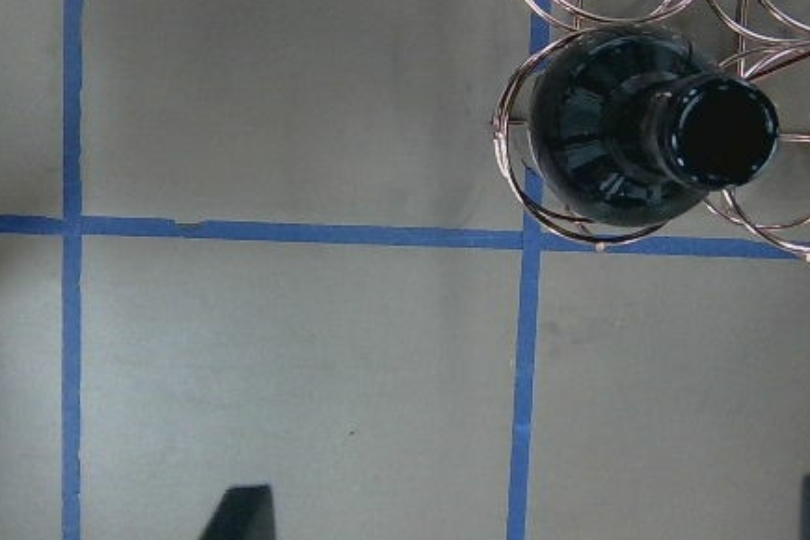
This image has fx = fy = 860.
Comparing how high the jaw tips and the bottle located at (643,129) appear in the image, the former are lower.
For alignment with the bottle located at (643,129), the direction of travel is right.
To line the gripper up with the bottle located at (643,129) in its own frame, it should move 3 cm right and 7 cm up.
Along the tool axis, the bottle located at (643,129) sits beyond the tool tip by 8 cm.
